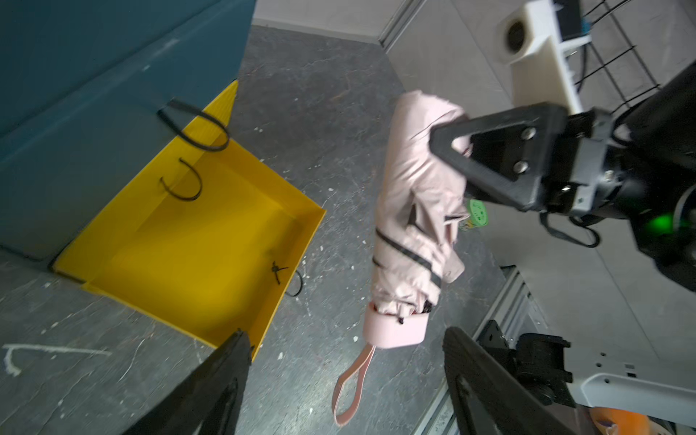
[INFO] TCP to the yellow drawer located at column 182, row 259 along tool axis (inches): 6.4
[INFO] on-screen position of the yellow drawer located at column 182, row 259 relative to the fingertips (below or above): above
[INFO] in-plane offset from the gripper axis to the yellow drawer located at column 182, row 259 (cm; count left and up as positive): (19.0, -8.8)
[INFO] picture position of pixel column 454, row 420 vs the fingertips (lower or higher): lower
